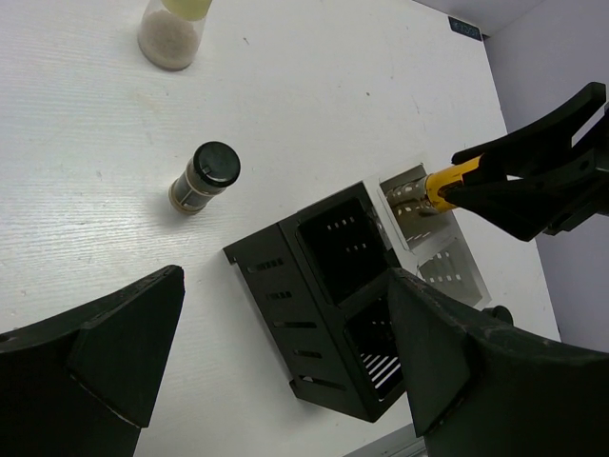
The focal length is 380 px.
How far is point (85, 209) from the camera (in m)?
0.350
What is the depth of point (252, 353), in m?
0.405
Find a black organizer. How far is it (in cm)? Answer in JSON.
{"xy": [314, 268], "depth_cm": 31.2}
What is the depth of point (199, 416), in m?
0.365
